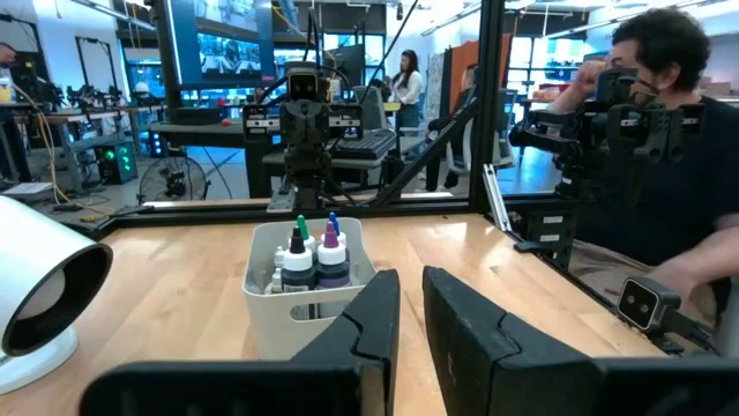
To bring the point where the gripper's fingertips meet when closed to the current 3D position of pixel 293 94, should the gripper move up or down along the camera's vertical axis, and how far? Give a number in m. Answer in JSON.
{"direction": "up", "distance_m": 0.203}

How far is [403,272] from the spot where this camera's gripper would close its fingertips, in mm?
451

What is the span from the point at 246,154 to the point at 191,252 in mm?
615

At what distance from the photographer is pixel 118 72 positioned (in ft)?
14.81

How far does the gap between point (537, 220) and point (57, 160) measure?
4506 millimetres

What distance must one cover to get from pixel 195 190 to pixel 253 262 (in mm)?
3212

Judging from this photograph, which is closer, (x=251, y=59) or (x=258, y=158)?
(x=258, y=158)

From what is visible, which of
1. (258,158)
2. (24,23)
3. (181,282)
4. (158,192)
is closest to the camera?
(181,282)

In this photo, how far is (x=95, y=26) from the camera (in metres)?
4.33

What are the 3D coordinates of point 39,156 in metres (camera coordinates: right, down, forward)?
(-3.281, -0.550, 3.654)

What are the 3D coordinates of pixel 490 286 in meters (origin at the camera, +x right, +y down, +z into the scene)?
(0.162, 0.102, 0.516)

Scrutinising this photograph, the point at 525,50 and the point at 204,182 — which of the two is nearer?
the point at 204,182

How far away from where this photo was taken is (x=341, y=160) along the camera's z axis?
3.497ft

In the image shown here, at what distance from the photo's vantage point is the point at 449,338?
0.08 metres

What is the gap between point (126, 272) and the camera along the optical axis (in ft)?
1.81

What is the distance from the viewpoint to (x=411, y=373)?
35.5cm

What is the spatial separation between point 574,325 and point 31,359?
56.1 centimetres

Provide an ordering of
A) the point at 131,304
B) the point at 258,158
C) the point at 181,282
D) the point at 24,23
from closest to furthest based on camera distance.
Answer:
the point at 131,304
the point at 181,282
the point at 258,158
the point at 24,23

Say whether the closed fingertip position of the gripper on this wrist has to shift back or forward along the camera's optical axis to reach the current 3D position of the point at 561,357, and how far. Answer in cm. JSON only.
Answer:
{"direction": "back", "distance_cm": 5.2}

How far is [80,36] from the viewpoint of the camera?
4.21m

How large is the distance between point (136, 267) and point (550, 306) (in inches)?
23.18

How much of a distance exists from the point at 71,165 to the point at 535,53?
515.7 centimetres

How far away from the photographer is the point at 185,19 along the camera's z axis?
1172 millimetres

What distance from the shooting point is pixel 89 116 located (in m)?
3.75

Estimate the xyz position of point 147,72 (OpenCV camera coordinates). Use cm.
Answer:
(-281.8, -175.2, 463.9)

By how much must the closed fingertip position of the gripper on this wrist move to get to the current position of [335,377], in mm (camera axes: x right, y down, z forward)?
(-14, -3, -74)

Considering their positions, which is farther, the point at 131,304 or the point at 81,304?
the point at 131,304
